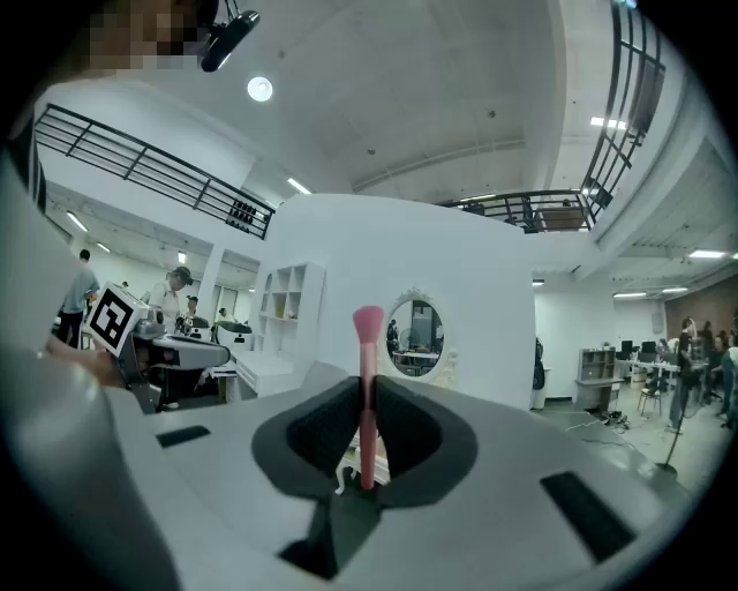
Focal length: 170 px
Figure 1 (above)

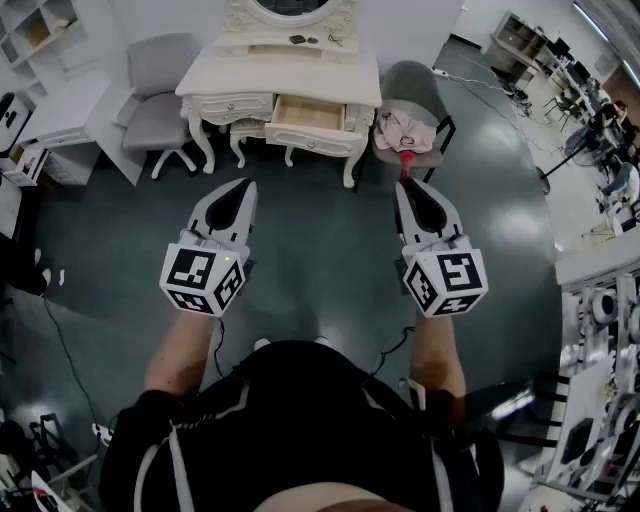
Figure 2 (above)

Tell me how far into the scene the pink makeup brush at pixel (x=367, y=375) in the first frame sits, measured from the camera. ~0.11 m
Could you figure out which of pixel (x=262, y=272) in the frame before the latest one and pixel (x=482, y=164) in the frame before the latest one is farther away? pixel (x=482, y=164) in the frame before the latest one
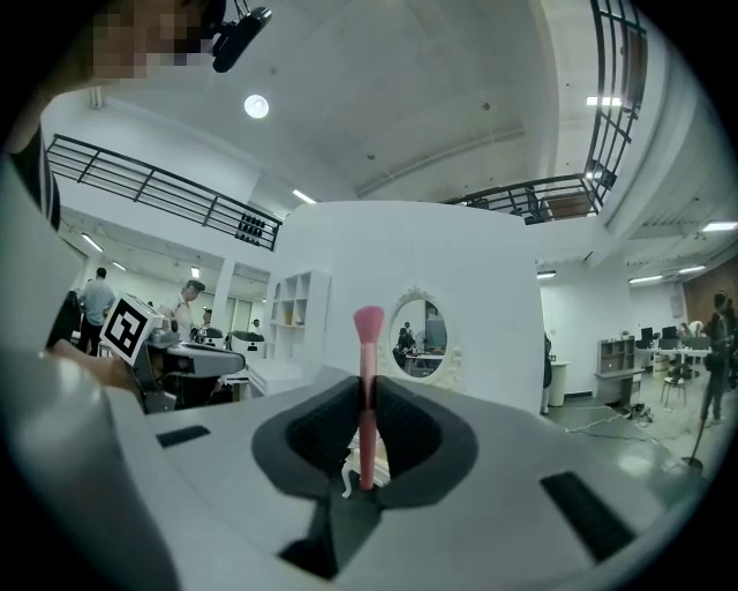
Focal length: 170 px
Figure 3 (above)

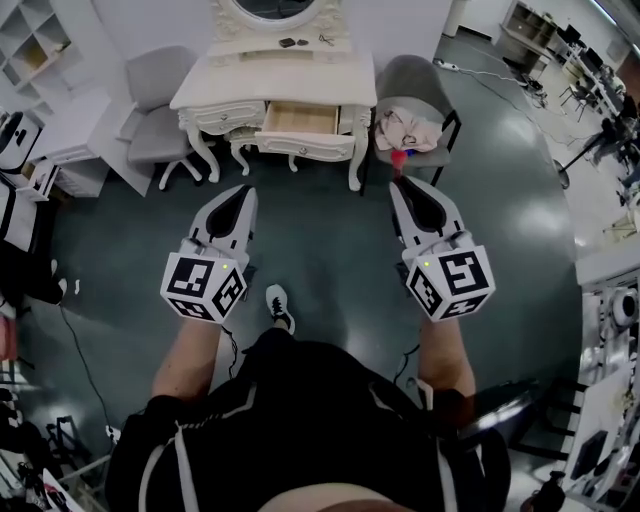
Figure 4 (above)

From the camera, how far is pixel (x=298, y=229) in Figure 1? ~2.58 m
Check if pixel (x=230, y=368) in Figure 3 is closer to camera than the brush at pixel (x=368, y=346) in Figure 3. no
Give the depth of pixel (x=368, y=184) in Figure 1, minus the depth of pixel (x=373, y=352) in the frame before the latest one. 5.35 m
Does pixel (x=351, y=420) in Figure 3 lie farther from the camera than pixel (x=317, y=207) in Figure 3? no
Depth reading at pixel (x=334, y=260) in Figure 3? ~2.03 m
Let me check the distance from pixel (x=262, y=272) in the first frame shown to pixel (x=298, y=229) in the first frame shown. ~1.15 m
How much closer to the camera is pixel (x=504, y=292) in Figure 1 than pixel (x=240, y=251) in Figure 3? 1.99 m
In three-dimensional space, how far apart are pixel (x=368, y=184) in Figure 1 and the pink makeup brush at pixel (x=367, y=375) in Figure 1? ~6.59 m
